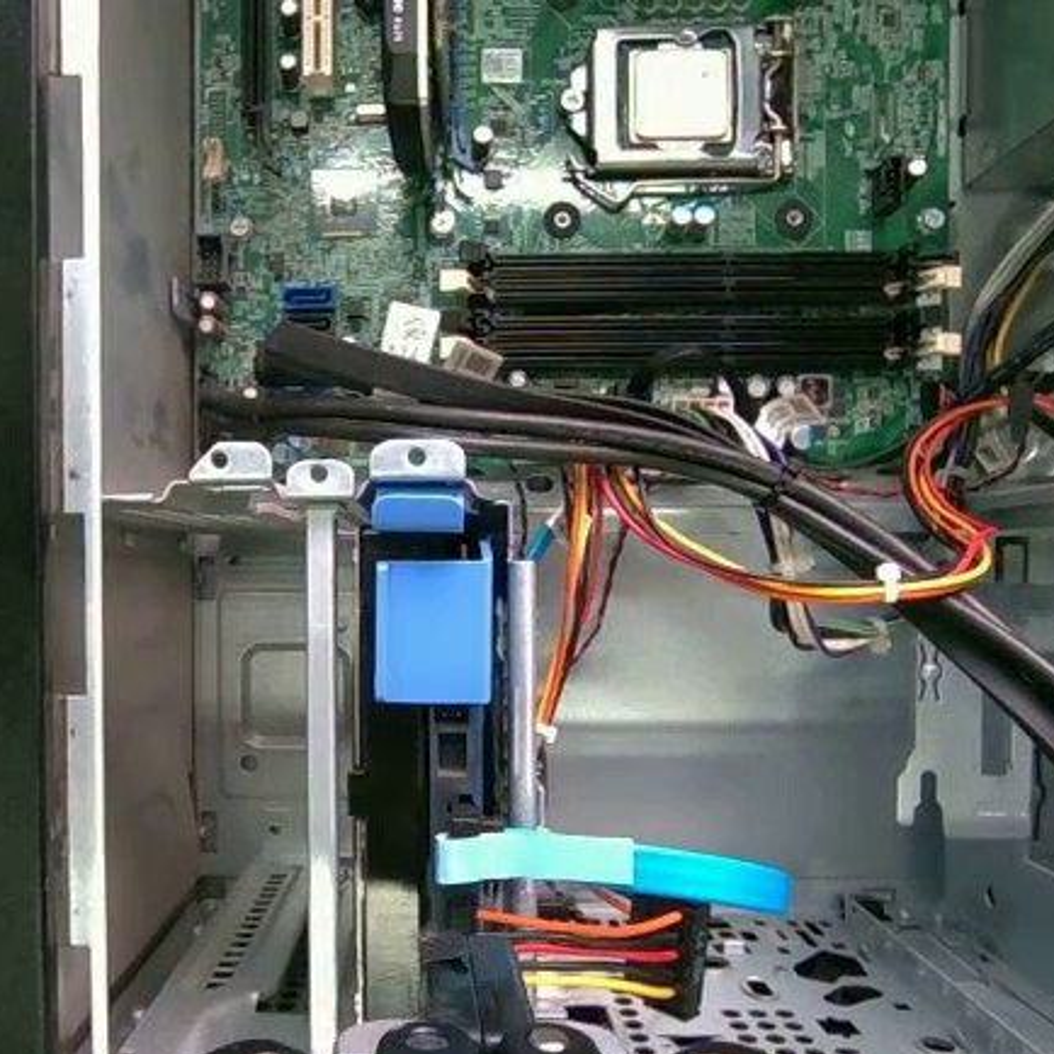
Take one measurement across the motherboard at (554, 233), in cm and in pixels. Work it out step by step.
Real size: about 24.3 cm
Endpoints: (200, 233), (945, 233)
Size in pixels = 945 - 200 = 745 px
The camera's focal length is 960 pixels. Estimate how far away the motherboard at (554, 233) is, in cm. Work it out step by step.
Distance = focal length * real size / size in pixels = 960 * 24.3 / 745 = 31.3 cm
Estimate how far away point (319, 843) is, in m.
0.181
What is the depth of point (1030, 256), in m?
0.297
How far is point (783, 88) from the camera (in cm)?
30.8
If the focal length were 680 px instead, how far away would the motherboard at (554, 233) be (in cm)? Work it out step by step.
Distance = focal length * real size / size in pixels = 680 * 24.3 / 745 = 22.2 cm
